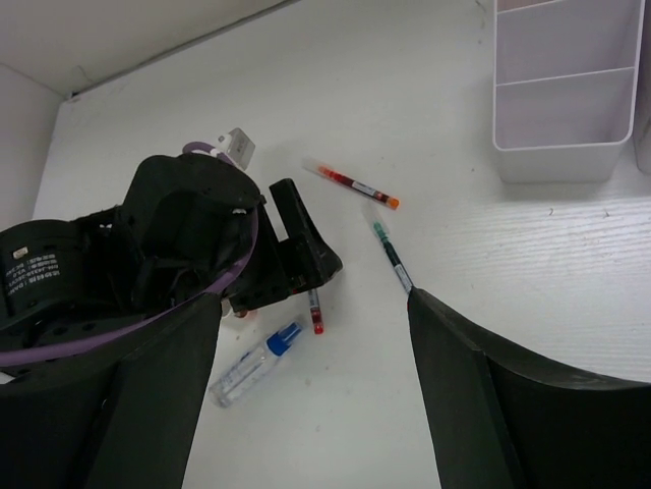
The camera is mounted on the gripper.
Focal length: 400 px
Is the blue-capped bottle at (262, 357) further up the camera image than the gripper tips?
No.
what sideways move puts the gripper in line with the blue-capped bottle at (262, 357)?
With respect to the gripper tips, the lateral displacement of the blue-capped bottle at (262, 357) is 6.3 centimeters left.
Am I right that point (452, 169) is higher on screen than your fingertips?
Yes.
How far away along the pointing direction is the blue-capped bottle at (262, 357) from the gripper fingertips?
For the fingertips to be even with the blue-capped bottle at (262, 357), the arm must advance 10.5 centimeters.
